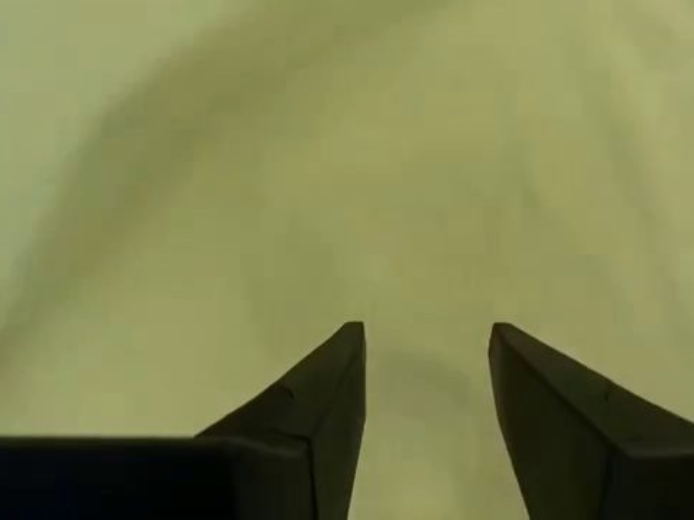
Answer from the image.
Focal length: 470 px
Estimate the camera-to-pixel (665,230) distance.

5.0 in

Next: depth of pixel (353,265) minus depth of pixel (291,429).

2.9 in

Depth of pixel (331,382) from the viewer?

2.9 in

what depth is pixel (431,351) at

5.4 in

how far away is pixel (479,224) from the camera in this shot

5.1 in

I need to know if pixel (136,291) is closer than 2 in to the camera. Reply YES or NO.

NO

